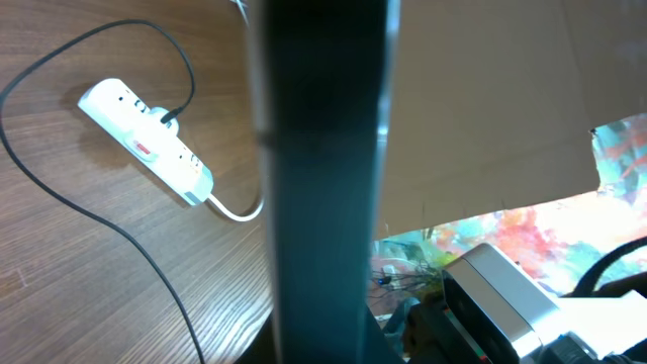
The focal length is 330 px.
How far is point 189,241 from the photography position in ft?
1.604

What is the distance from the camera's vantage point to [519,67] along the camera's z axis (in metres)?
0.763

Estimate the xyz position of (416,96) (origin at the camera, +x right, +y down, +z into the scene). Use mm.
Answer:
(237, -223, 844)

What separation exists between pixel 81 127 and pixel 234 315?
42.4 centimetres

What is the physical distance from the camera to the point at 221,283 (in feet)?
1.714

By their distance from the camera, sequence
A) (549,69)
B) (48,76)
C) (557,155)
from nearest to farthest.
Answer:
(48,76) → (549,69) → (557,155)

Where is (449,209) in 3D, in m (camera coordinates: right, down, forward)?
(0.355, 0.076, 0.930)

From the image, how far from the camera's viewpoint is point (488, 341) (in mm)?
134

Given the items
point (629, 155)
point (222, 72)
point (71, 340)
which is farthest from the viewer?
point (629, 155)

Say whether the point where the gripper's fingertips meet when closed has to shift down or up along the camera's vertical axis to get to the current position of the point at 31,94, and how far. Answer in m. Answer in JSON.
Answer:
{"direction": "up", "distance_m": 0.131}

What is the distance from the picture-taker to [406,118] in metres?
0.871

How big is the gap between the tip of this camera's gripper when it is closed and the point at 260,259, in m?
0.549

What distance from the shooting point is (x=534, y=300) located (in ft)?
0.396

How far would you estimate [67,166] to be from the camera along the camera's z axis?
368 mm

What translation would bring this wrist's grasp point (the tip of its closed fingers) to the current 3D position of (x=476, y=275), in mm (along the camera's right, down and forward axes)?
(63, 4, 38)

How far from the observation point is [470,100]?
2.672ft

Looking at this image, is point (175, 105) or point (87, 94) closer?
point (87, 94)

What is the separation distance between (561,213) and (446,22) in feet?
6.657

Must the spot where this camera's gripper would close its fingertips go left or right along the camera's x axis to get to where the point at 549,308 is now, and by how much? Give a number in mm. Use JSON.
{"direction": "right", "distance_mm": 83}

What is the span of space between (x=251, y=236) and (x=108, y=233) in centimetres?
25.8

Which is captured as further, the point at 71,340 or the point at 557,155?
the point at 557,155

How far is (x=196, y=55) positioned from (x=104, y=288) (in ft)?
1.425

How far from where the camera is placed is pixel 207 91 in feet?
2.014

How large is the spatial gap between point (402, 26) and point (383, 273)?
84.44 inches

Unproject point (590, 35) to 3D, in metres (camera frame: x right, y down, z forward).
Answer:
(0.582, -0.321, 0.707)

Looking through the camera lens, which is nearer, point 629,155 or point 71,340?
point 71,340

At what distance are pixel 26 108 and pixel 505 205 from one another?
98.2cm
